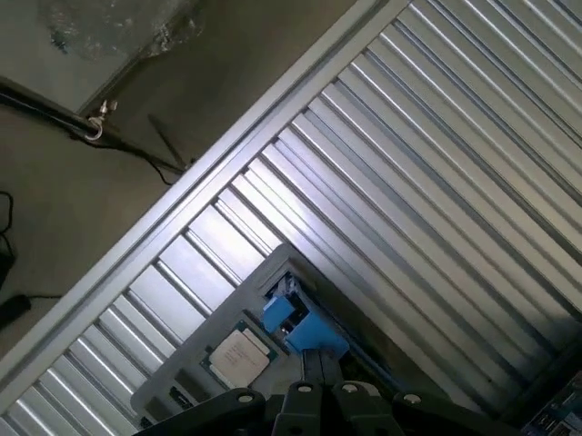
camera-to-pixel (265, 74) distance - 1178 millimetres
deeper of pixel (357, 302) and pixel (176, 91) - pixel (176, 91)
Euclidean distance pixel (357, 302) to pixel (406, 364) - 72 millimetres
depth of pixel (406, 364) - 325 millimetres
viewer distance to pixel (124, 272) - 332 millimetres
